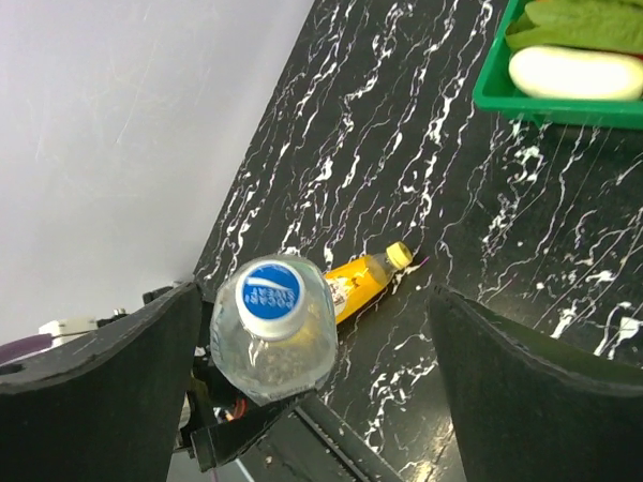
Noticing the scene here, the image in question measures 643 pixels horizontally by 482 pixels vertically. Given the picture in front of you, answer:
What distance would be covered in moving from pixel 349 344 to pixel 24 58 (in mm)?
624

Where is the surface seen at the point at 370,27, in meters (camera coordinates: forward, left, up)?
(0.681, -0.080, 0.350)

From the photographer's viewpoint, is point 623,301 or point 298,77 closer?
point 623,301

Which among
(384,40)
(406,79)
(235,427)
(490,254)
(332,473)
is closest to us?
(235,427)

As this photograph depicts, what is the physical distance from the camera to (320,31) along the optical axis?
30.30 inches

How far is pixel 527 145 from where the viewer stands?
46.2cm

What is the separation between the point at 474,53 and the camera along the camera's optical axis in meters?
0.538

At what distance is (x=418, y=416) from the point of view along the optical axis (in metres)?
0.469

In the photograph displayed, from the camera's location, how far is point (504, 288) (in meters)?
0.441

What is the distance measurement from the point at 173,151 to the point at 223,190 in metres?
0.132

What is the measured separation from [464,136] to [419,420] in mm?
340

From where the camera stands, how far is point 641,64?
1.188 ft

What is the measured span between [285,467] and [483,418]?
547 mm

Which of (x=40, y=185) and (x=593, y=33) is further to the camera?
(x=40, y=185)

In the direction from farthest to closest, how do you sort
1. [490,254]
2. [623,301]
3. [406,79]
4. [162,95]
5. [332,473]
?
[162,95], [406,79], [332,473], [490,254], [623,301]

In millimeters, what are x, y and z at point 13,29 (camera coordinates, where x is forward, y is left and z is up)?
(588, 437, 300)

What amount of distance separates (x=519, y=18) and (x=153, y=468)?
0.516 metres

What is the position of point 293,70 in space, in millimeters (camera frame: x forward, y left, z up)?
(798, 54, 326)

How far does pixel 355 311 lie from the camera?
1.750 feet

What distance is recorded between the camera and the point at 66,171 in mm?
695

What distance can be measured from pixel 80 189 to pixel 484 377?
776 millimetres

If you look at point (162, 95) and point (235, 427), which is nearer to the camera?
point (235, 427)

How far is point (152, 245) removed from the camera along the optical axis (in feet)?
2.738
